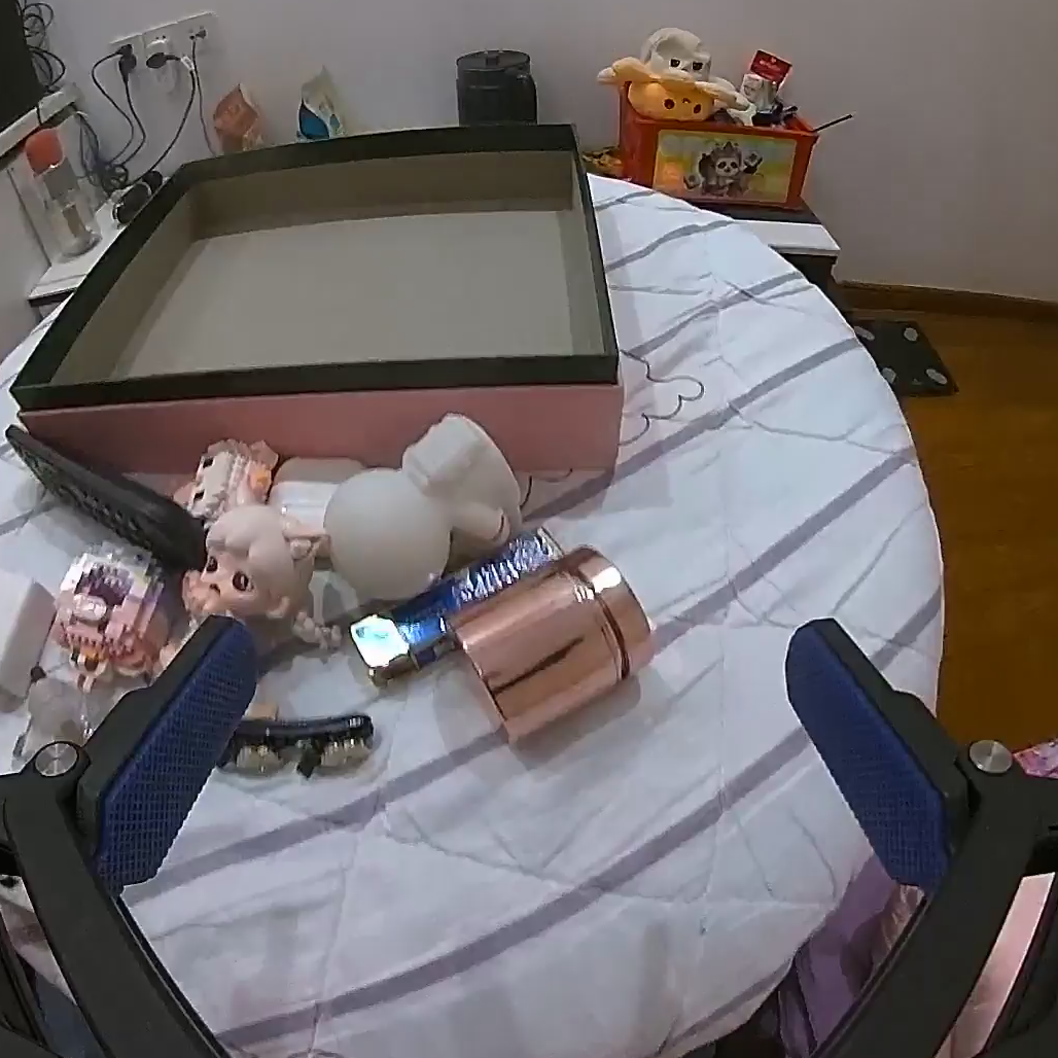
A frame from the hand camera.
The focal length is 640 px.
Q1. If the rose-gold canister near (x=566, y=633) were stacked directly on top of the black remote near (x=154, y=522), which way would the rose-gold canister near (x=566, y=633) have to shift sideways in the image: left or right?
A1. left

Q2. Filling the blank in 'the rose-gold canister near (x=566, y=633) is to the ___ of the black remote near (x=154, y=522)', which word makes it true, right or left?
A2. right

